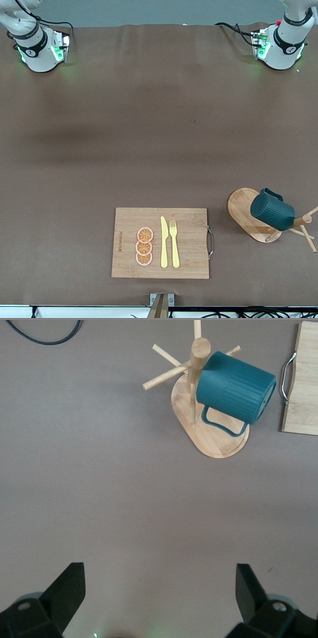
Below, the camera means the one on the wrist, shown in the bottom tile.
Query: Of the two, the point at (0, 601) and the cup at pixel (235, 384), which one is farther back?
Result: point at (0, 601)
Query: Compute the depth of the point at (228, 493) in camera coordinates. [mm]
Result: 633
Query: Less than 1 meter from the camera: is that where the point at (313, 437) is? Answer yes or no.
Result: Yes.
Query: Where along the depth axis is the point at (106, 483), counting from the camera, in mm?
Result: 654
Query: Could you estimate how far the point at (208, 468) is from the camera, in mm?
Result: 627
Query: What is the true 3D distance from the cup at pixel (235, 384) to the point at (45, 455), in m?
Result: 0.504
